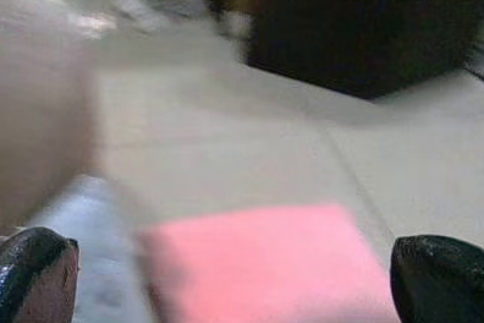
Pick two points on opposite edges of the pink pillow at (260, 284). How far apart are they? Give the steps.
Actual span ≈ 32.3 cm
Edges: (159, 312), (373, 253)
Span in the image = √((373 - 159)² + (312 - 253)²) = 222 px
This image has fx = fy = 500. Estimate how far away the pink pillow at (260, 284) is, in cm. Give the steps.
Depth = focal length × actual span / span in the image = 500 × 32.3 / 222 = 72.7 cm
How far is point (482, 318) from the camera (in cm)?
7.2
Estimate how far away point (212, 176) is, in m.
0.961
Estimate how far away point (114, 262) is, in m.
0.446
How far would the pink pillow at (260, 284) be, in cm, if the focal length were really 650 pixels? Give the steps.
Depth = focal length × actual span / span in the image = 650 × 32.3 / 222 = 94.6 cm
